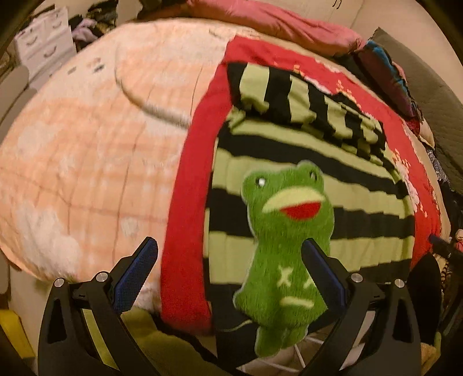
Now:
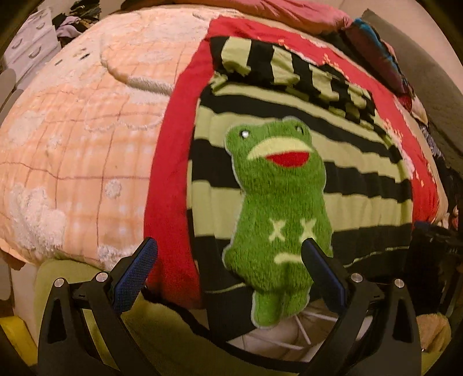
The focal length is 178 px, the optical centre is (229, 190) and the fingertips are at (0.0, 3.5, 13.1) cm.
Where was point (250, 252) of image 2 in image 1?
[259, 296]
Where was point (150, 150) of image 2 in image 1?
[167, 191]
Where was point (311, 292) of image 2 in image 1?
[309, 327]
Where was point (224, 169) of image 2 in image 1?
[239, 217]
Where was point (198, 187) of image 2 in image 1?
[215, 236]
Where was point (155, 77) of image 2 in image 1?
[171, 104]
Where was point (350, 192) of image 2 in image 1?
[355, 236]
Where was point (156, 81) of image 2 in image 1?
[173, 111]
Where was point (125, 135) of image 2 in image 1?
[141, 171]
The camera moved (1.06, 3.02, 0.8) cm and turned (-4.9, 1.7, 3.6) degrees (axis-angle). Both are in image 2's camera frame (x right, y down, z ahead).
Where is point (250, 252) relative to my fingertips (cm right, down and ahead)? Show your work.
Same point in image 1: (259, 296)
Lens distortion: too large to triangulate
Estimated depth ≈ 13.4 cm
Right of the camera ≈ 1.6 cm
Down from the camera ≈ 4.9 cm
Offset = (right, down, depth) − fingertips = (1.6, 4.9, 13.4) − (0.0, 3.5, 13.1) = (1.6, 1.4, 0.3) cm
Is that point where the fingertips would close? maybe
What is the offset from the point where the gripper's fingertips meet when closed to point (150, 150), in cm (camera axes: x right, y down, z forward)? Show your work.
Same point in image 1: (167, 191)
Lens distortion: too large to triangulate
Estimated depth ≈ 15.9 cm
Right of the camera ≈ -7.8 cm
Down from the camera ≈ -3.9 cm
Offset = (right, down, depth) − fingertips = (-7.8, -3.9, 15.9) − (0.0, 3.5, 13.1) = (-7.8, -7.4, 2.8) cm
Is that point where the fingertips would close? no
